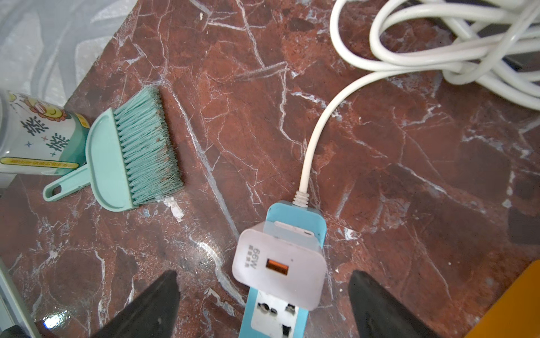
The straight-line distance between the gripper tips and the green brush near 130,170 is 21 centimetres.
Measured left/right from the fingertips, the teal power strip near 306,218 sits 3 centimetres right.
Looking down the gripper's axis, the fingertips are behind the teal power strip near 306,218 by 6 centimetres.
